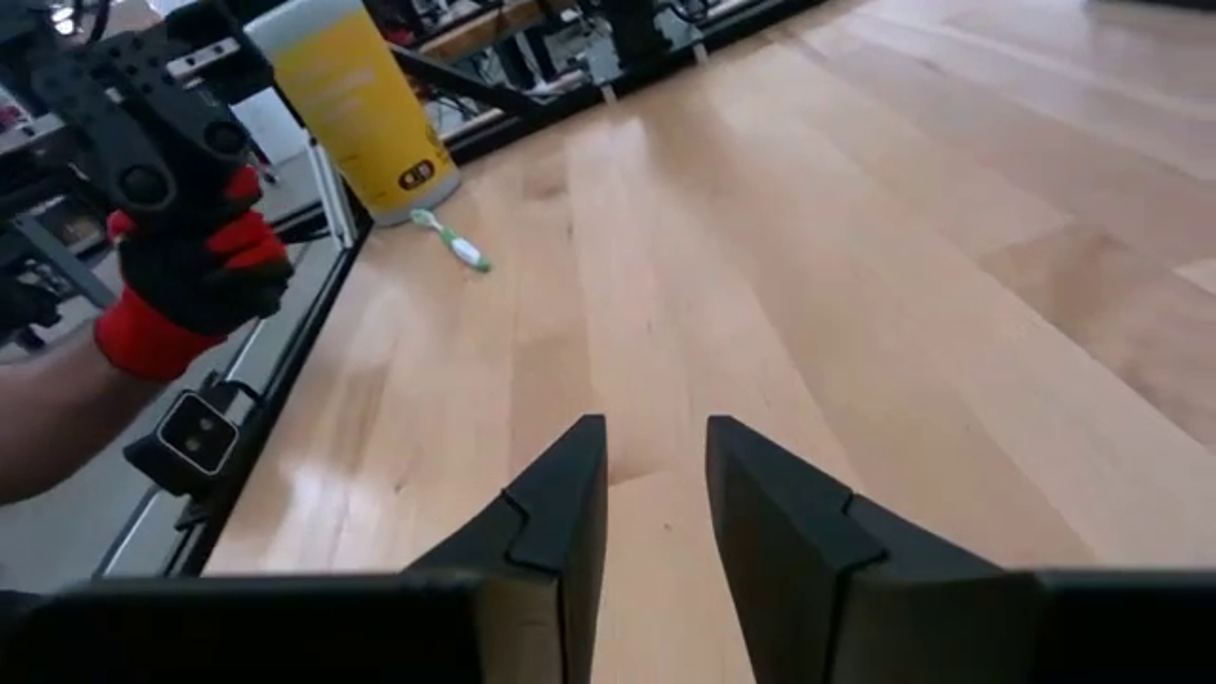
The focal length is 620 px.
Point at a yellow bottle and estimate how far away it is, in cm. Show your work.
Pixel: (361, 105)
Edge pixels: (311, 132), (406, 77)
Span in the image = sqrt((406 - 311)^2 + (132 - 77)^2) = 110 px
Real span ≈ 10.7 cm
Distance from the camera = focal length * real span / span in the image = 620 * 10.7 / 110 = 60.3 cm
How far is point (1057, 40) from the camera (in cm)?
40.1
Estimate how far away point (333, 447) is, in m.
0.372
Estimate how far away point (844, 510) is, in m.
0.070
